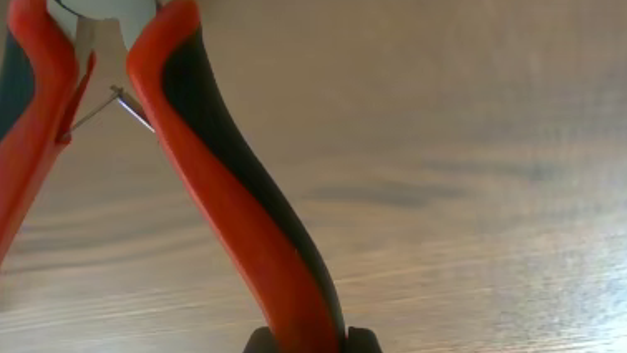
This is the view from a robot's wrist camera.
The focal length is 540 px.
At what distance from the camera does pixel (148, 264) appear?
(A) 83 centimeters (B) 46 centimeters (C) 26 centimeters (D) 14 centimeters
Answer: (C)
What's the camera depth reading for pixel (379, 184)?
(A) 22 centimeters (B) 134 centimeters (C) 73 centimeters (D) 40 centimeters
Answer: (A)
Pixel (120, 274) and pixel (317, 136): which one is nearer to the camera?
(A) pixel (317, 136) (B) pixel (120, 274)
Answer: (A)
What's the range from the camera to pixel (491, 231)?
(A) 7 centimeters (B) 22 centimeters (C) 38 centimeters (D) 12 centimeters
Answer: (B)
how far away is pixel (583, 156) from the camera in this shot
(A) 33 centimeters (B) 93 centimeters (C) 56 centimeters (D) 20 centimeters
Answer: (D)
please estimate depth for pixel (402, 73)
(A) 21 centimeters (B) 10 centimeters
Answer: (A)
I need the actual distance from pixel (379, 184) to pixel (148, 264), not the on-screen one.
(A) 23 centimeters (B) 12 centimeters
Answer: (B)
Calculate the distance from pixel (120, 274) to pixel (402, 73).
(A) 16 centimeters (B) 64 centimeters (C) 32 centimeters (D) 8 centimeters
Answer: (A)
